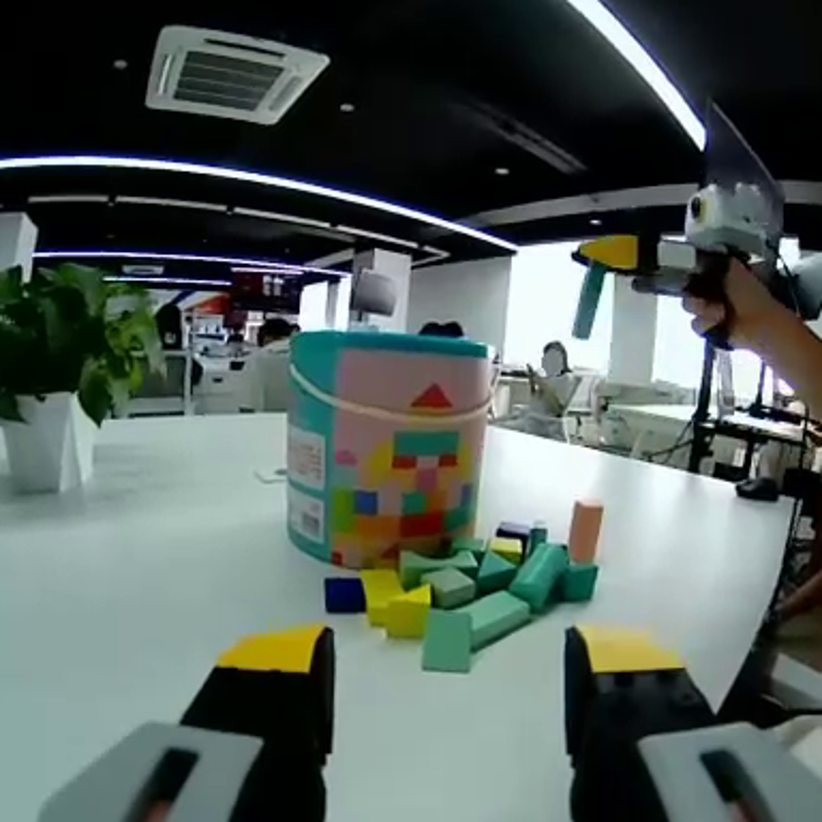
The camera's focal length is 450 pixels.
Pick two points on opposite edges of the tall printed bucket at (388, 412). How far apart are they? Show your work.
Real span ≈ 17.3 cm
Edges: (287, 446), (480, 455)
Span in the image = √((480 − 287)² + (455 − 446)²) = 193 px
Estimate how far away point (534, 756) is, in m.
0.183
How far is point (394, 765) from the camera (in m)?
0.175
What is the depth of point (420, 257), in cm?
632.9
